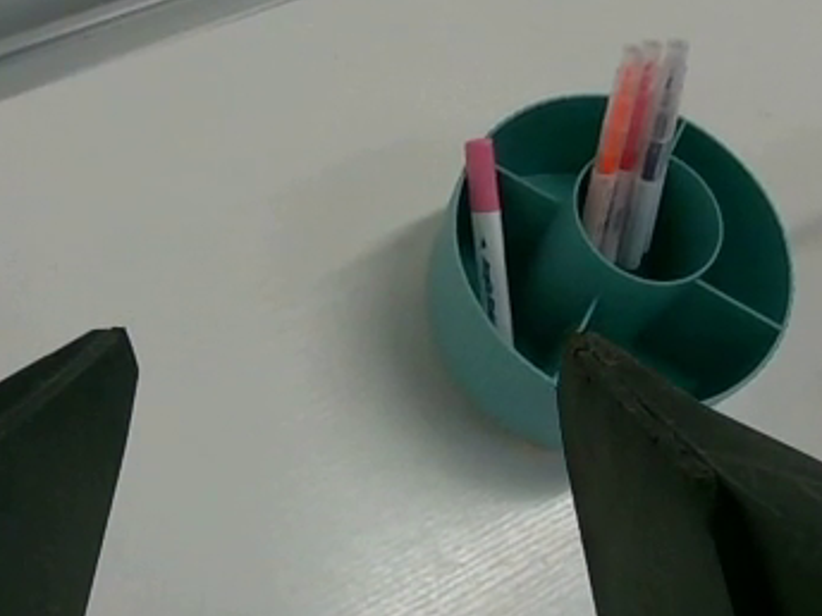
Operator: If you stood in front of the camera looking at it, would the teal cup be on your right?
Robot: no
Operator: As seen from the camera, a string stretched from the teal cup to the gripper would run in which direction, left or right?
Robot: left
